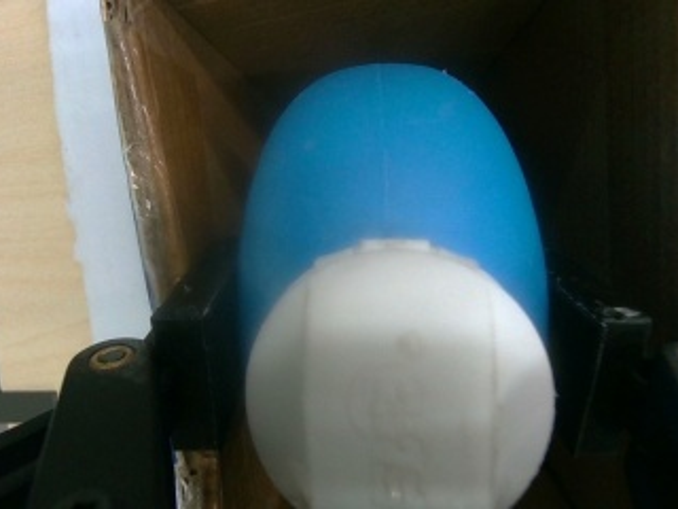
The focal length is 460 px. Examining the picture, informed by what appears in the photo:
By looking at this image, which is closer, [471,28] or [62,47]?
[471,28]

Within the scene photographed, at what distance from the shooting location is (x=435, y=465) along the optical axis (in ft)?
0.187

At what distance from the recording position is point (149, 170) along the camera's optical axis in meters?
0.085

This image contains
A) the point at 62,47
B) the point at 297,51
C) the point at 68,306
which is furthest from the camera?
the point at 68,306

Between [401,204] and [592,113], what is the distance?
7.0 cm

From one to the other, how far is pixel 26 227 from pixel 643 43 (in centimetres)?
31.1

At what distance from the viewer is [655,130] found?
8.8 centimetres

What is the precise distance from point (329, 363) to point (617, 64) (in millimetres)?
90

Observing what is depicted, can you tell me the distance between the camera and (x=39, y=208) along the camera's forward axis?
27.1 cm

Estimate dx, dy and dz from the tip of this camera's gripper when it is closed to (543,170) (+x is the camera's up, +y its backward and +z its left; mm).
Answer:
(30, -12, -48)

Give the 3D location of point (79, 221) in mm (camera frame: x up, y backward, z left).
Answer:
(19, -262, 150)

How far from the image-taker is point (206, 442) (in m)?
0.077

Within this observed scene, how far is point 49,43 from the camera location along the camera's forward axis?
258mm

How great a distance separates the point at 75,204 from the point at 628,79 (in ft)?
0.883

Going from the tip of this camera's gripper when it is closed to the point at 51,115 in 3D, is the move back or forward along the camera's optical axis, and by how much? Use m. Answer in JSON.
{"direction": "forward", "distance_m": 0.149}

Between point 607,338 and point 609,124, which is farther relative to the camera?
point 609,124

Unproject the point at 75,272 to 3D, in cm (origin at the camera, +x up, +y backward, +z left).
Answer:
(-1.1, -27.1, 15.8)

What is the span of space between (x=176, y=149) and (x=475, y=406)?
74 millimetres

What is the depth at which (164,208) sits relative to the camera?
0.291 ft

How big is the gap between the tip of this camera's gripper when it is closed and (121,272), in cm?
19.9

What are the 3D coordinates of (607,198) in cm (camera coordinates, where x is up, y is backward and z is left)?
(1.3, -10.9, -6.3)

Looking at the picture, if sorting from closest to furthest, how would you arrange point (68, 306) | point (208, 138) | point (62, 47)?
1. point (208, 138)
2. point (62, 47)
3. point (68, 306)

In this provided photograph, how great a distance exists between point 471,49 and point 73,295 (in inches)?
10.07

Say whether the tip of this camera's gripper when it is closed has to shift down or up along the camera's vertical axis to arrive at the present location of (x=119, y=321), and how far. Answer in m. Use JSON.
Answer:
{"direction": "down", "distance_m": 0.031}

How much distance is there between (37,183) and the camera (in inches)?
10.61

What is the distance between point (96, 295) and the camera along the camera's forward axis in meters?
0.266
